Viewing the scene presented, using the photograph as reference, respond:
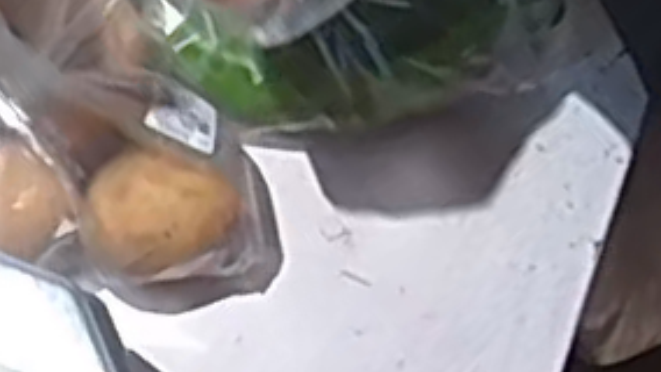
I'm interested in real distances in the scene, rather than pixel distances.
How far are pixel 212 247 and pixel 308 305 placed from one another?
7.4 cm

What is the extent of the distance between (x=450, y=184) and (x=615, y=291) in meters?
0.395

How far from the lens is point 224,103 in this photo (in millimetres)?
721

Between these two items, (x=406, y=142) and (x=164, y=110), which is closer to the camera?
(x=164, y=110)

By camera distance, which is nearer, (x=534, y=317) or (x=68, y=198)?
(x=68, y=198)

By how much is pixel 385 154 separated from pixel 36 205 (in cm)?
19.9

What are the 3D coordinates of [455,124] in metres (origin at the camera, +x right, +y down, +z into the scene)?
(0.069, -0.034, 0.743)

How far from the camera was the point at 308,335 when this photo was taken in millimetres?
703

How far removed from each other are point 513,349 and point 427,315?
0.159ft

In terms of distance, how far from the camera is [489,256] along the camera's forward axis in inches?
28.53

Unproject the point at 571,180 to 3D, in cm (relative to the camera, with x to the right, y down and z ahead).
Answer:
(13.1, -0.3, 73.8)

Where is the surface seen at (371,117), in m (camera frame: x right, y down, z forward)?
(0.021, -0.036, 0.699)

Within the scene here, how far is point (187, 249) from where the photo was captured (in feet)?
2.151

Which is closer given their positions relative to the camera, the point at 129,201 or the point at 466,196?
the point at 129,201

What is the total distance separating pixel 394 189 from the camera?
732 mm

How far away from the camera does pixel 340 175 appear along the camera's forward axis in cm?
72.6

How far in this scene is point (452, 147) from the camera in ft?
2.431

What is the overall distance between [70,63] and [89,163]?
5.2 centimetres

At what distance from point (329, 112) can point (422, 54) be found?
2.31 inches

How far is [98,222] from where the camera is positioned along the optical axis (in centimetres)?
66.2

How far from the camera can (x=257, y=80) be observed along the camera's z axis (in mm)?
691
